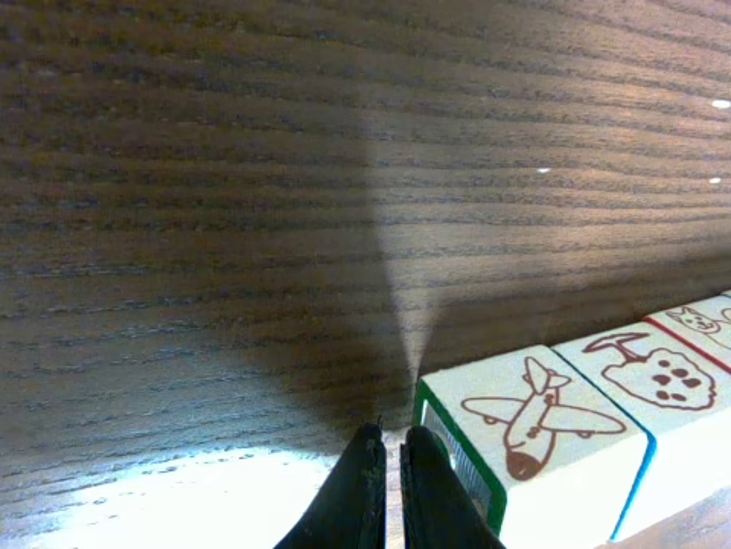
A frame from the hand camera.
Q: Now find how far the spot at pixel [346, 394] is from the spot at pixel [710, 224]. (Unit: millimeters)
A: Going straight from the spot at pixel [710, 224] to the spot at pixel [346, 394] covers 95 mm.
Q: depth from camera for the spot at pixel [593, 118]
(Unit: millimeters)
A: The spot at pixel [593, 118] sits 84 mm from the camera.
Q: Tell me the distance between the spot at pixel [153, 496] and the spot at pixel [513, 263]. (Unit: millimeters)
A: The distance from the spot at pixel [153, 496] to the spot at pixel [513, 263] is 75 mm.
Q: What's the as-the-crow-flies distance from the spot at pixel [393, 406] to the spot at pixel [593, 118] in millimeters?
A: From the spot at pixel [393, 406] to the spot at pixel [593, 118] it is 65 mm.
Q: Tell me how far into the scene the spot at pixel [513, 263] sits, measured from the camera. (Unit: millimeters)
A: The spot at pixel [513, 263] lies at roughly 92 mm from the camera.
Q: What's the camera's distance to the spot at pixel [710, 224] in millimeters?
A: The spot at pixel [710, 224] is at a depth of 113 mm.
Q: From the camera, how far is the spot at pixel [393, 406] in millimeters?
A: The spot at pixel [393, 406] has a depth from the camera of 97 mm.
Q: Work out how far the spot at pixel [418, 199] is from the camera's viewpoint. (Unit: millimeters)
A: The range from the camera to the spot at pixel [418, 199] is 78 mm.
